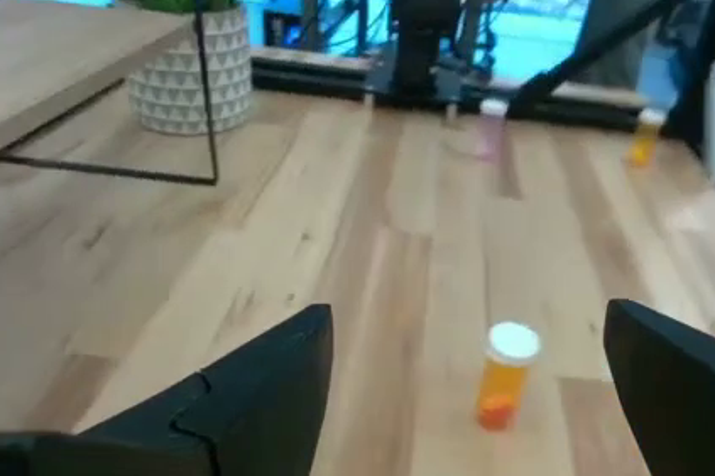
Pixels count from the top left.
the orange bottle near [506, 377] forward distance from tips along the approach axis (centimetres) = 14.7
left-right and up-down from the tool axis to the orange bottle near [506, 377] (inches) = right by 1.4, down by 4.5
